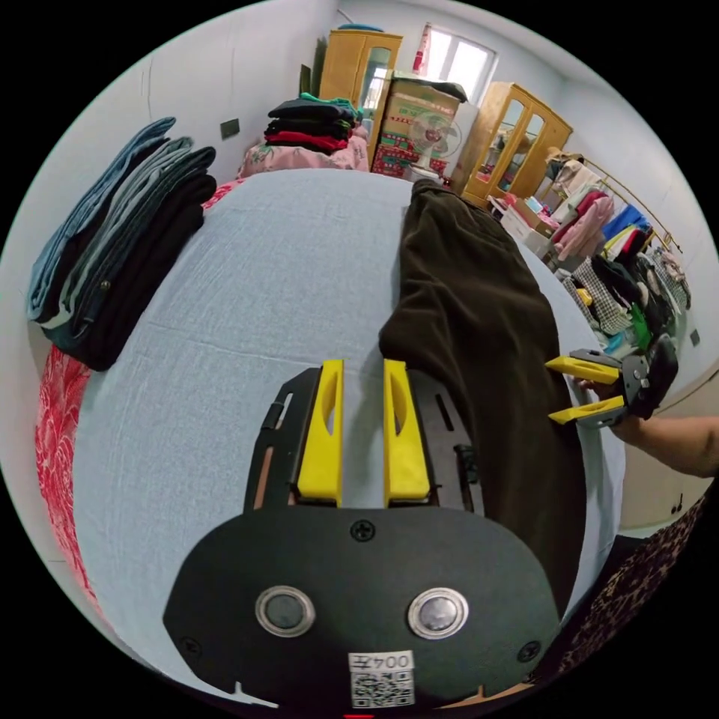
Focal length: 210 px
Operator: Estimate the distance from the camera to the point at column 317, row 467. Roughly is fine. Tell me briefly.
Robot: Maybe 67 millimetres.
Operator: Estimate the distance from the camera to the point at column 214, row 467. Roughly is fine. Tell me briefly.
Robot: Maybe 143 millimetres.
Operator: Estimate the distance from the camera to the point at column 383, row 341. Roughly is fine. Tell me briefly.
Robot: Maybe 184 millimetres.
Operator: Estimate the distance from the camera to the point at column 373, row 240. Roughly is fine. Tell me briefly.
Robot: Maybe 280 millimetres.
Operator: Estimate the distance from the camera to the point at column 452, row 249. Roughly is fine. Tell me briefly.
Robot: Maybe 254 millimetres.
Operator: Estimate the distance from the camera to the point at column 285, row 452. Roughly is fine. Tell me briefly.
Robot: Maybe 71 millimetres.
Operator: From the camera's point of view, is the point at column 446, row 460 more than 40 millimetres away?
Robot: yes
